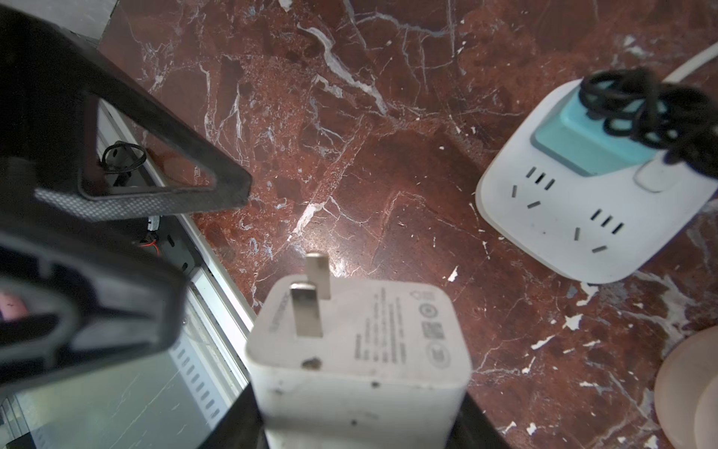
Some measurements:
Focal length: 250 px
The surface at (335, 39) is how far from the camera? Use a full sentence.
The surface at (335, 39) lies at roughly 9.3 inches from the camera.
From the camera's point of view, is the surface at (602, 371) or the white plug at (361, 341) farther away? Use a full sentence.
Of the white plug at (361, 341) and the surface at (602, 371), the camera is farther from the surface at (602, 371).
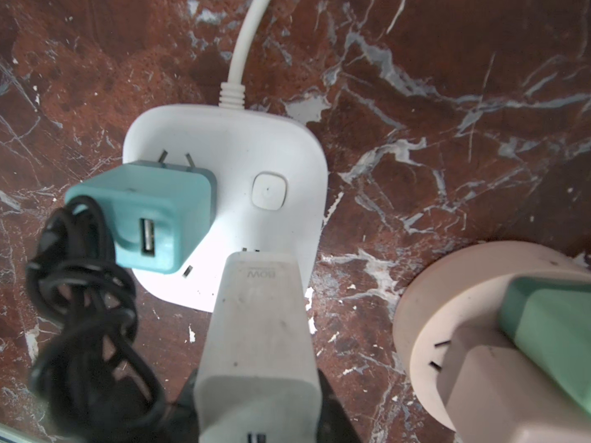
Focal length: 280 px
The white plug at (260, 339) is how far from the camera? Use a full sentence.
The white plug at (260, 339) lies at roughly 3.0 inches from the camera.
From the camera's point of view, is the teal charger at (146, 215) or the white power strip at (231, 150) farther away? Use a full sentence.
Of the white power strip at (231, 150) and the teal charger at (146, 215), the camera is farther from the white power strip.
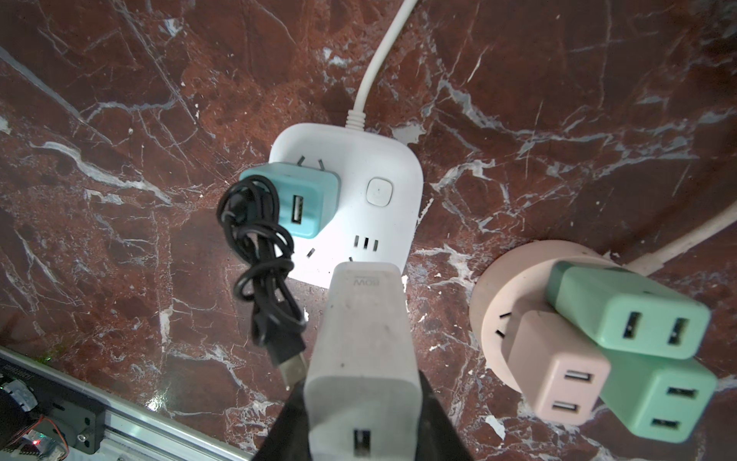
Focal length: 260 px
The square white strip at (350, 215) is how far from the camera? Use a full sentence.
The square white strip at (350, 215) lies at roughly 6.5 inches from the camera.
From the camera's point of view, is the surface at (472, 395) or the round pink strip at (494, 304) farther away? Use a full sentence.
Of the round pink strip at (494, 304) and the surface at (472, 395), the camera is farther from the surface at (472, 395).
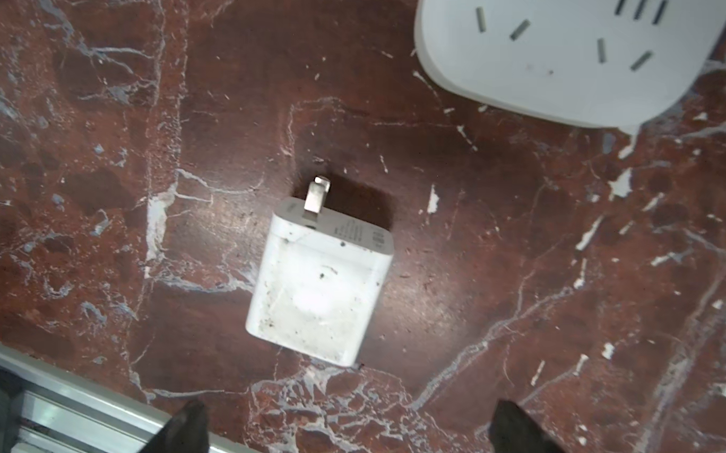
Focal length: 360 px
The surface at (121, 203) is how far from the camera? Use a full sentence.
The surface at (121, 203) lies at roughly 7.1 inches from the camera.
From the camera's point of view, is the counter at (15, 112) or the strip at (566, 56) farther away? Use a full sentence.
Of the strip at (566, 56) and the counter at (15, 112), the camera is farther from the counter.
